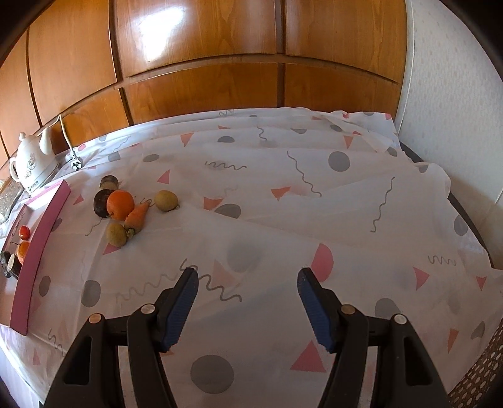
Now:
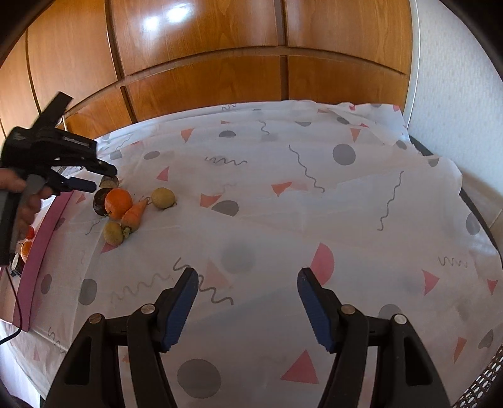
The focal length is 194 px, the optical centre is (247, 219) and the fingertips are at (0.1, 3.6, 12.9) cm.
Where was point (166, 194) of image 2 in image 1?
[169, 197]
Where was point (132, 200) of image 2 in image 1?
[134, 202]
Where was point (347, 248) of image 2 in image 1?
[344, 248]
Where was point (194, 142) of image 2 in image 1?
[194, 146]
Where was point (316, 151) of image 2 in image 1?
[312, 158]
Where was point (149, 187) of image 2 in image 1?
[151, 189]
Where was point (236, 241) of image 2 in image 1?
[240, 242]
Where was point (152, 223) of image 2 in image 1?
[156, 225]
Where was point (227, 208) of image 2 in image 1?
[229, 211]
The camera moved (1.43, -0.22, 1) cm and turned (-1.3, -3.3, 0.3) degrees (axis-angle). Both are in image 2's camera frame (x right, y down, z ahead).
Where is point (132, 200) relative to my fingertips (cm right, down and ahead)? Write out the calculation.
Same point in image 1: (134, 202)
Lens distortion: too large to triangulate
Depth by eye ≈ 21.0 cm
Right of the camera ≈ -14.3 cm
Down from the camera ≈ -2.3 cm
Offset = (right, down, depth) - fingertips = (-14.3, -2.3, 21.0) - (0.1, 3.6, 12.9) = (-14.4, -5.9, 8.1) cm
Between the fingers? no
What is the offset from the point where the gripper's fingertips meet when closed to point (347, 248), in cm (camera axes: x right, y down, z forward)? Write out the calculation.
Same point in image 1: (344, 248)
Lens distortion: significant, but it mostly cancels in the depth
With the camera's turn undone = (344, 248) rotated by (1.3, 3.3, -0.3) degrees = (358, 244)
Shift in x = 358 - 347 = 11 px
Pixels from centre = 358 - 247 = 111 px
Depth = (focal length · move right - pixels from centre · move ahead) / shift = (194 · 1.43 - 111 · 1) / 11 = (277.42 - 111) / 11 = 166.42 / 11 = 15.1 cm
Right of the camera ≈ 8.7 cm
Down from the camera ≈ 2.5 cm
Offset = (right, down, depth) - fingertips = (8.7, 2.5, 15.1) - (0.1, 3.6, 12.9) = (8.6, -1.1, 2.2) cm
Between the fingers? no
